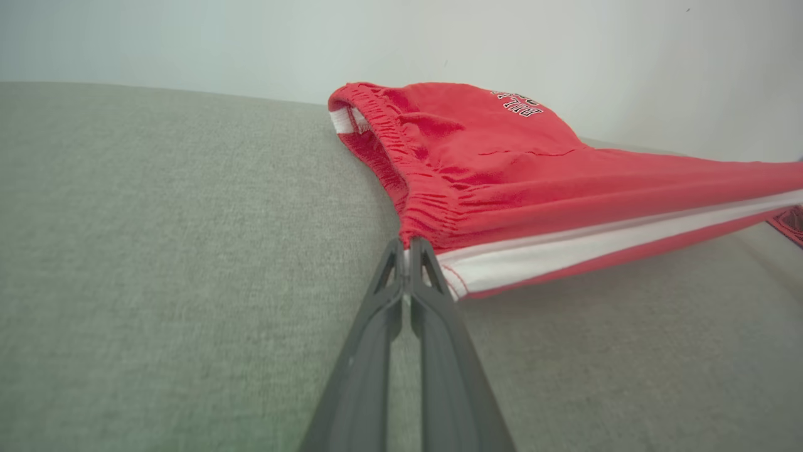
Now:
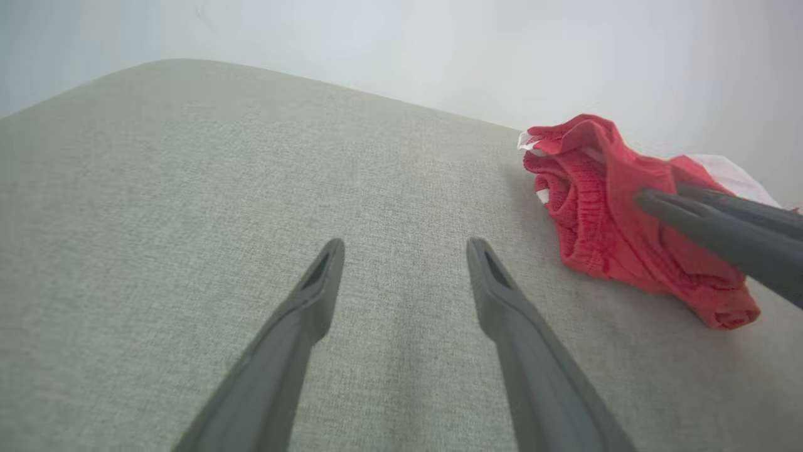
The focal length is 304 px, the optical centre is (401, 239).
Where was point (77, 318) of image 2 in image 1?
out of view
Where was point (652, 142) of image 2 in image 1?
[581, 111]
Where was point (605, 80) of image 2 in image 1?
[529, 48]
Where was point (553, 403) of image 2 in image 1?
on the gripper
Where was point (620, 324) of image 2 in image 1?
[650, 432]
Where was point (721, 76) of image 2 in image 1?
[641, 32]
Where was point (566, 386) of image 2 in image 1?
on the gripper
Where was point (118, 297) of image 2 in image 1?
out of view
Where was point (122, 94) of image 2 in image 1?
out of view
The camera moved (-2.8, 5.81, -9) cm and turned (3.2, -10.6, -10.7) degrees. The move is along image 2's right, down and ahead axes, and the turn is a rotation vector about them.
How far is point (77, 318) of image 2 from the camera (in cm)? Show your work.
In image 1: out of view, so can't triangulate
Depth ≈ 13.3 cm
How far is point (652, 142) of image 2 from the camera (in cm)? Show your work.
In image 1: (581, 111)
Lens distortion: too large to triangulate
Depth ≈ 60.1 cm
